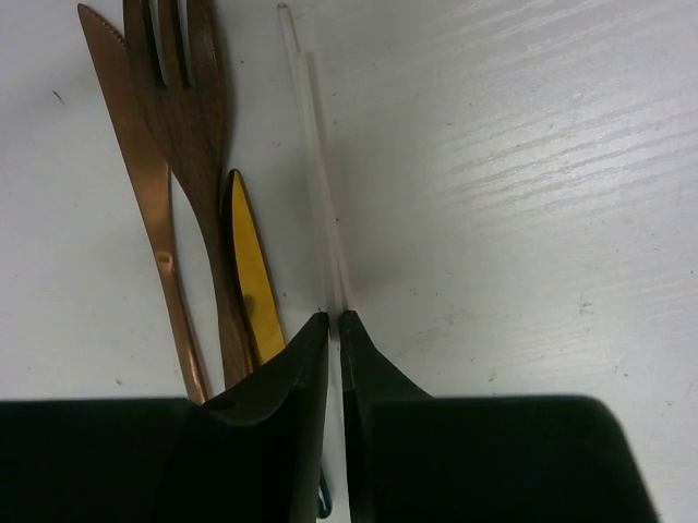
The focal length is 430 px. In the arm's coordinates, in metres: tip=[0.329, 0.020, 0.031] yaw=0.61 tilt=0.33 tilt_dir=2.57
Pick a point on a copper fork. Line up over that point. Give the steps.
Copper fork: pixel (185, 111)
Spot straight below the gripper: (339, 308)
Offset right in the picture: about -0.039 m
Offset up in the picture: about 0.070 m
Picture right, in the arm's axes = (cos(yaw), sin(yaw)) = (cos(0.61), sin(0.61)) = (0.820, 0.573)
Picture up, in the arm's axes = (-sin(yaw), cos(yaw)) = (-0.573, 0.820)
Move = offset right * picture right + offset up * picture up = -0.039 * (0.820, 0.573) + 0.070 * (-0.573, 0.820) = (-0.072, 0.035) m
Goal = tip + move = (0.329, 0.020) + (-0.072, 0.035) = (0.257, 0.055) m
Length of the move = sqrt((-0.072)^2 + 0.035^2) = 0.080 m
Lined up already (within 0.02 m)? 0.080 >= 0.02, so no
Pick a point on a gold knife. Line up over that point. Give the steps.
Gold knife: pixel (146, 166)
Spot straight below the gripper: (339, 308)
Offset right in the picture: about -0.057 m
Offset up in the picture: about 0.053 m
Picture right, in the arm's axes = (cos(yaw), sin(yaw)) = (cos(0.61), sin(0.61)) = (0.820, 0.573)
Picture up, in the arm's axes = (-sin(yaw), cos(yaw)) = (-0.573, 0.820)
Move = offset right * picture right + offset up * picture up = -0.057 * (0.820, 0.573) + 0.053 * (-0.573, 0.820) = (-0.077, 0.011) m
Goal = tip + move = (0.329, 0.020) + (-0.077, 0.011) = (0.252, 0.031) m
Length of the move = sqrt((-0.077)^2 + 0.011^2) = 0.078 m
Lined up already (within 0.02 m)? 0.078 >= 0.02, so no
